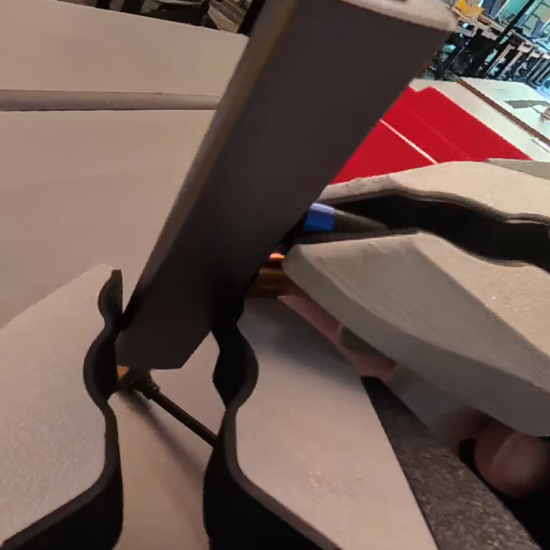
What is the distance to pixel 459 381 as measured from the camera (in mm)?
97

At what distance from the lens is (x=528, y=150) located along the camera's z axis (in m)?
1.463

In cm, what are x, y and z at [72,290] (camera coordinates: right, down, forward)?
(-4.7, 0.4, 10.9)

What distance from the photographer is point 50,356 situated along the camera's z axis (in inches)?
3.48

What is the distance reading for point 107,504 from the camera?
6.5cm

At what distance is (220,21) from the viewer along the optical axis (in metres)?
3.765

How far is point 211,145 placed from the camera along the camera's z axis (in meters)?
0.082

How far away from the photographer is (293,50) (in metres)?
0.072

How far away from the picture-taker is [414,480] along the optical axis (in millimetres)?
77

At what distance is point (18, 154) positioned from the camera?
272 mm
